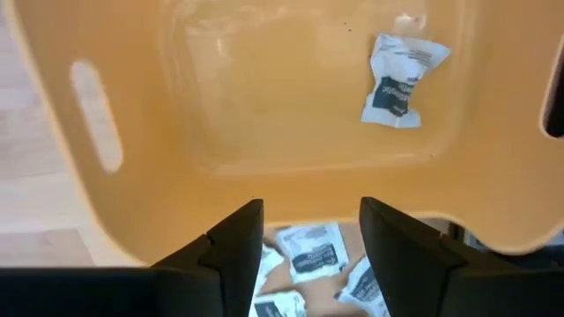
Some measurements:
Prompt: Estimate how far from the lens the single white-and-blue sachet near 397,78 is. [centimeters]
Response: roughly 16.6 cm

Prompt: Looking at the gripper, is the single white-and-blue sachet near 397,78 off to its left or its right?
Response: right

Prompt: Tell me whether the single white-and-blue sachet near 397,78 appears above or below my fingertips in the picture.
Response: above

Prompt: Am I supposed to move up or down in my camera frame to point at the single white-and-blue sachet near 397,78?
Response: up

